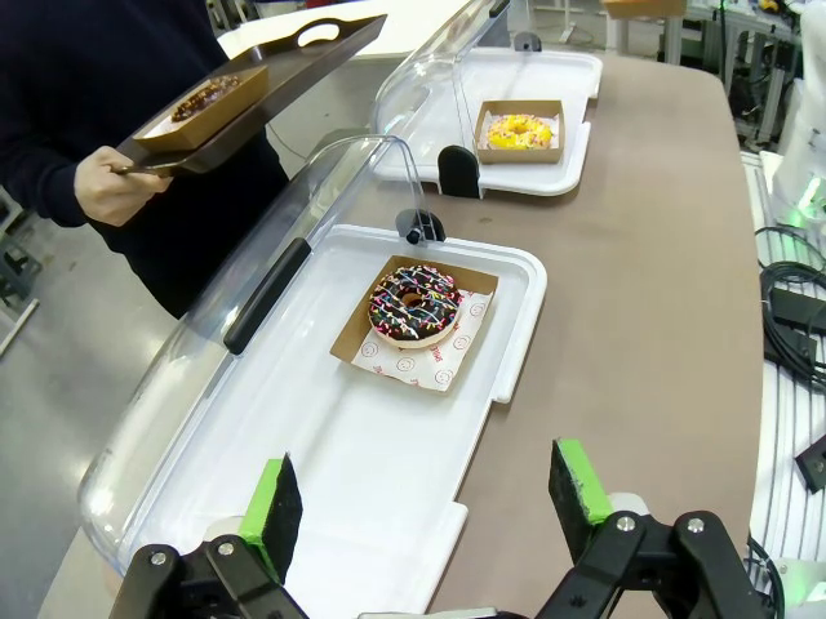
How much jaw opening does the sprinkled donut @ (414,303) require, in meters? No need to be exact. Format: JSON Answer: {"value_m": 0.09}
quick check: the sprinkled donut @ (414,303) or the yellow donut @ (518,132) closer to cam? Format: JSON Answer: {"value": "sprinkled donut"}
